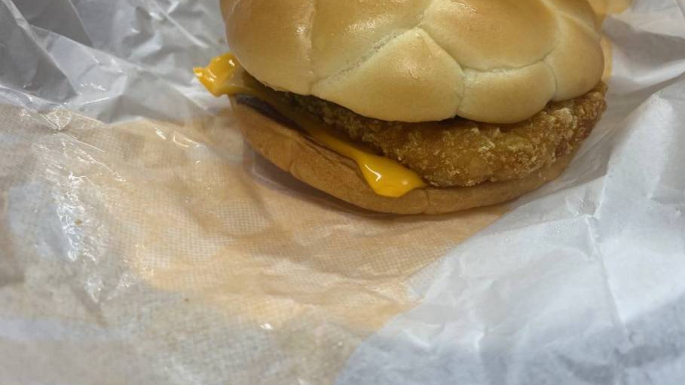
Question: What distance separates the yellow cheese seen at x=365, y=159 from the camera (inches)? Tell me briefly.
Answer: Approximately 11.0 in.

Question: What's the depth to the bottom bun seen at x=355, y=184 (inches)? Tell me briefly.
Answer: Its depth is about 11.1 in.

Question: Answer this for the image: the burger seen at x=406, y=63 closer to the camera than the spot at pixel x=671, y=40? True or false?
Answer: True.

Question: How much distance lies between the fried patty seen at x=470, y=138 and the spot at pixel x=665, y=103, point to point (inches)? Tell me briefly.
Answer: It comes to 2.0 in.

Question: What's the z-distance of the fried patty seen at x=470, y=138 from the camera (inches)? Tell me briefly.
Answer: Around 10.8 in.

